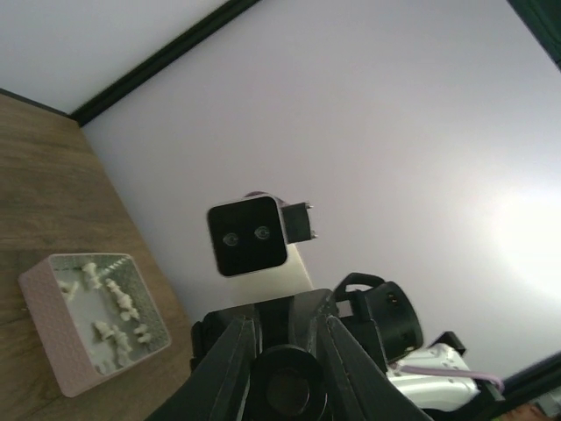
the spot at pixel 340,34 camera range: 30.2 in.
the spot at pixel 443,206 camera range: 28.9 in.
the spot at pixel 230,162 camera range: 31.4 in.
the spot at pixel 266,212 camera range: 7.7 in.
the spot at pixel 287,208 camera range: 7.9 in.
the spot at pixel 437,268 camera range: 28.9 in.
